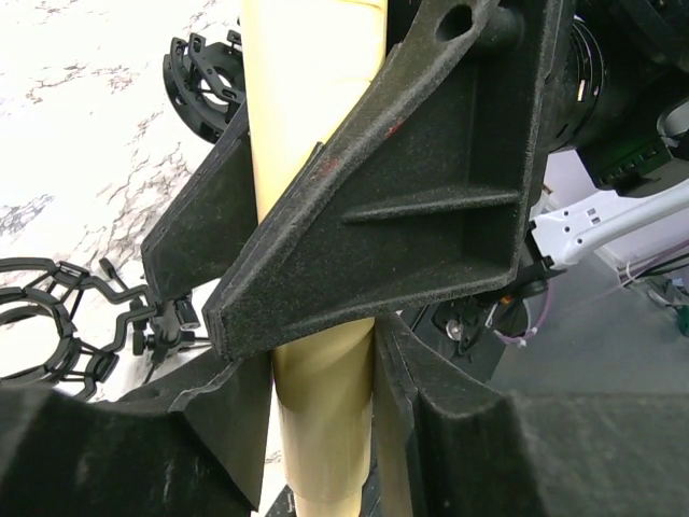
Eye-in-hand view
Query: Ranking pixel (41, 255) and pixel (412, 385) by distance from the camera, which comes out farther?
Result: Pixel (41, 255) sits farther back.
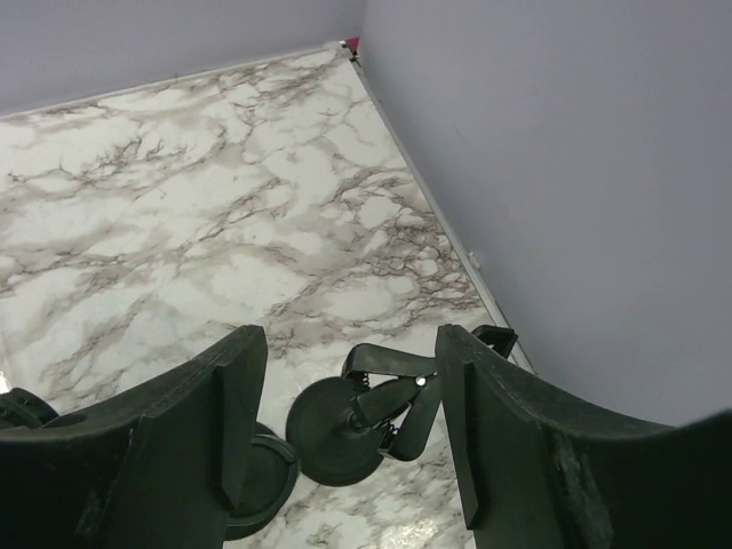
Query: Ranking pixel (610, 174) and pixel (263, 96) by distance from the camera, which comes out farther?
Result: Pixel (263, 96) sits farther back.
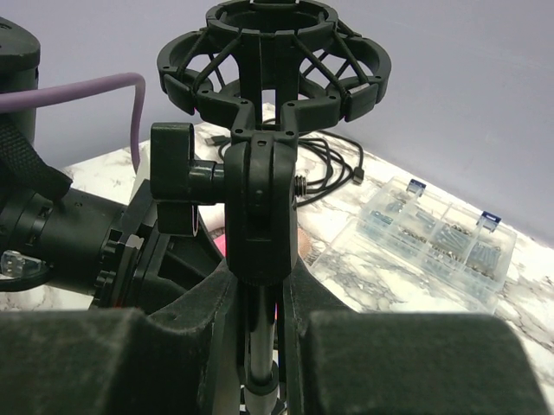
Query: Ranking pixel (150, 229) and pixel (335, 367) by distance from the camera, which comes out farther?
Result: Pixel (150, 229) sits farther back.
